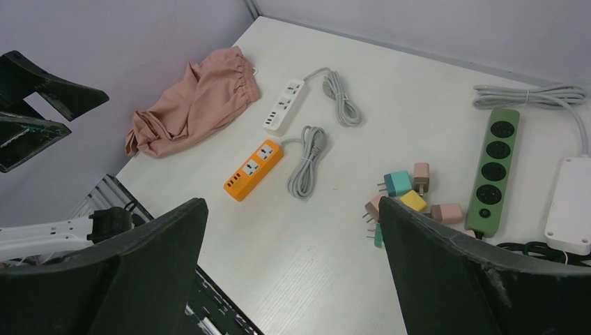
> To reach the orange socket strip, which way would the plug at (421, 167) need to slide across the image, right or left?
left
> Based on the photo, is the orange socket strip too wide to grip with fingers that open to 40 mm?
yes
